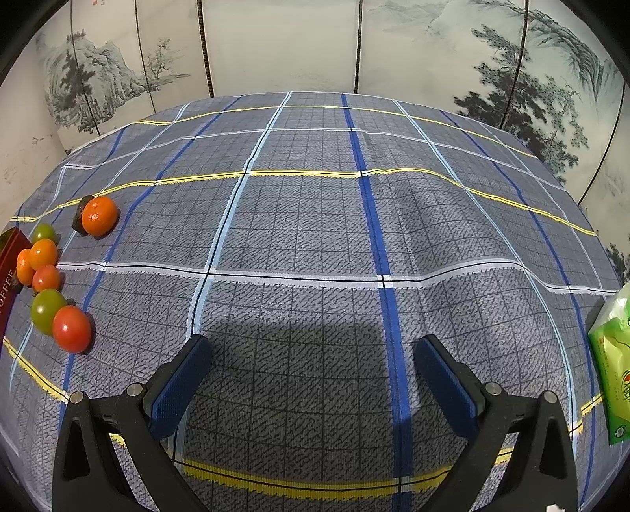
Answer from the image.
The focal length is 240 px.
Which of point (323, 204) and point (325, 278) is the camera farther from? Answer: Point (323, 204).
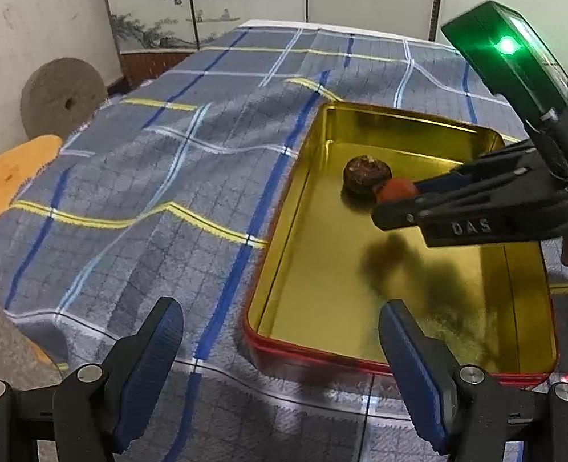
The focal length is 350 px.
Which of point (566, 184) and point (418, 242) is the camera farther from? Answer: Point (418, 242).
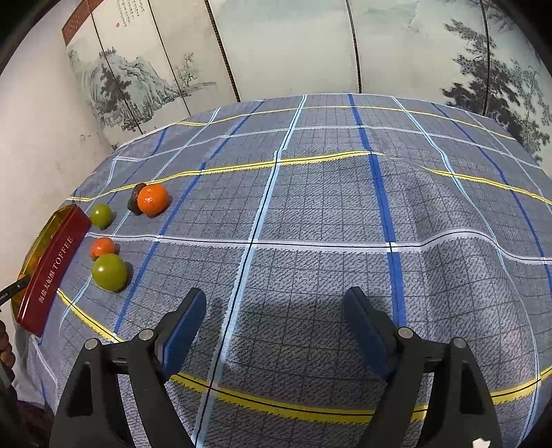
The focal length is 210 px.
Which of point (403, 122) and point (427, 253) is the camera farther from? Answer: Point (403, 122).
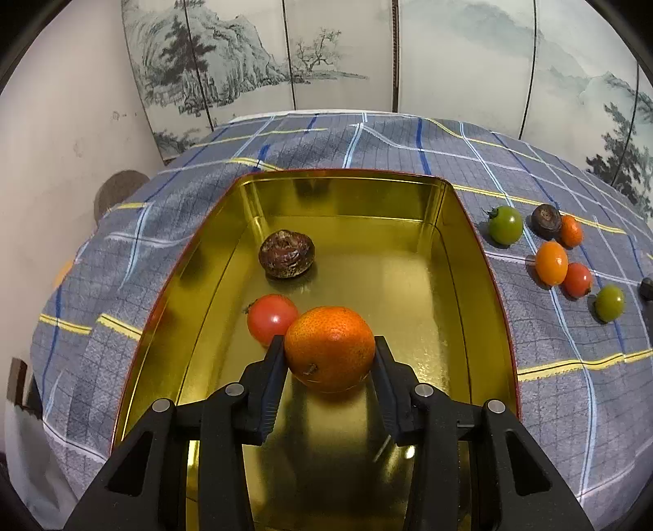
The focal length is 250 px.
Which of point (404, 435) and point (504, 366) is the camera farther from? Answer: Point (504, 366).
